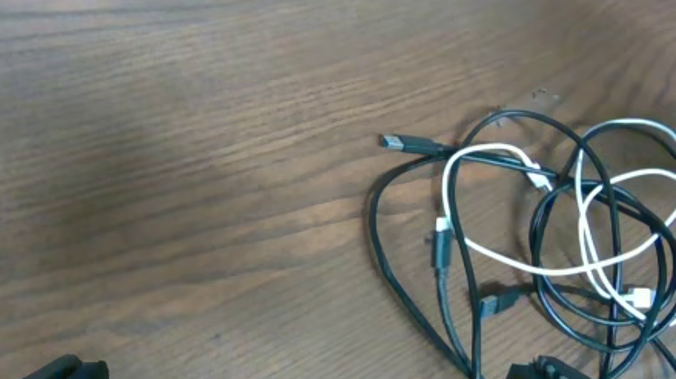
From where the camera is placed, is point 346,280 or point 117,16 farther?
point 117,16

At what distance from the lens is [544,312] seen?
13.51 inches

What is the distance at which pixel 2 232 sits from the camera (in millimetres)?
253

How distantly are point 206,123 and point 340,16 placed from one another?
0.149 metres

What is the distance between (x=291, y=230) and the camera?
0.307m

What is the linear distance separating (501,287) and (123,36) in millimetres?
304

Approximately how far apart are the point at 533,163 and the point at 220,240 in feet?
0.803

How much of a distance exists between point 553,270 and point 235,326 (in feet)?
0.712

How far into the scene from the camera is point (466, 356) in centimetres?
30.7

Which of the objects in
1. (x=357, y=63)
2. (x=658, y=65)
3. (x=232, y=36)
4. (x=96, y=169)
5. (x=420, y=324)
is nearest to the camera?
(x=96, y=169)

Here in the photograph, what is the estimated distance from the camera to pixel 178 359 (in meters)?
0.256

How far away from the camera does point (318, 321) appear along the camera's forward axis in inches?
11.39

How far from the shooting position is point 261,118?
0.335 metres

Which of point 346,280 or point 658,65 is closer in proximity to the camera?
point 346,280

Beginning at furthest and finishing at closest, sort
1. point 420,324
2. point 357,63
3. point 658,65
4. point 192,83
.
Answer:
1. point 658,65
2. point 357,63
3. point 192,83
4. point 420,324

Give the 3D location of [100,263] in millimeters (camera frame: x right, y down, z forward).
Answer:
(-130, 40, 263)

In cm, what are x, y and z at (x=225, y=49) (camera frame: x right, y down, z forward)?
(-7.9, -9.7, 34.8)

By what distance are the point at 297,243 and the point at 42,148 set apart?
15.9 cm

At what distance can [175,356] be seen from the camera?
10.09 inches

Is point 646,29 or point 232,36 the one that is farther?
point 646,29

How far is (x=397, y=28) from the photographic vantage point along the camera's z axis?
41.1cm

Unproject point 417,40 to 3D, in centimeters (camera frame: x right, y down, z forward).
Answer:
(6.3, -12.0, 41.3)
